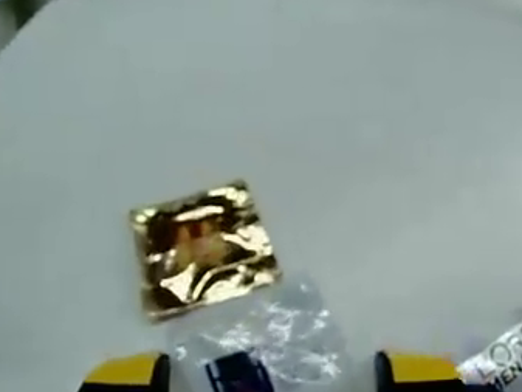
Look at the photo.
I'm curious how wide the gold sachet is.
1) 14 millimetres 2) 63 millimetres 3) 30 millimetres

2) 63 millimetres

camera to the round white table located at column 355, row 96 distance pls
1) 409 millimetres 2) 229 millimetres

2) 229 millimetres

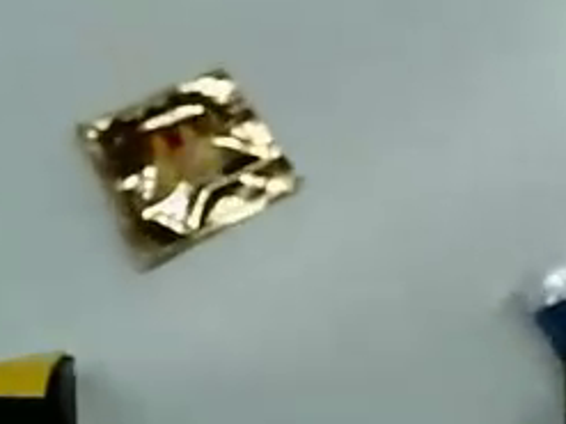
I'm curious how wide the gold foil sachet is.
1) 61 millimetres 2) 32 millimetres

1) 61 millimetres

camera to the gold foil sachet distance pls
1) 103 millimetres 2) 266 millimetres 3) 165 millimetres

3) 165 millimetres

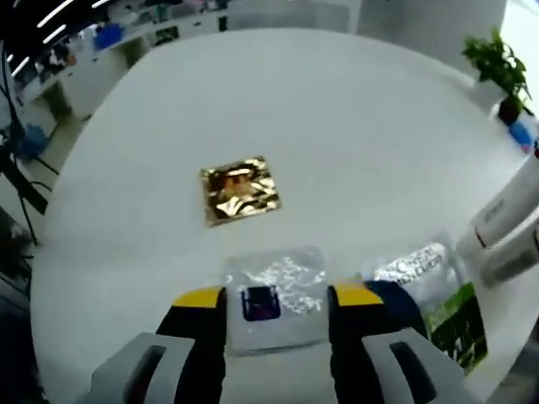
camera to the gold sachet located at column 239, row 190 distance pls
1) 38 millimetres 2) 64 millimetres 3) 108 millimetres 4) 183 millimetres

4) 183 millimetres

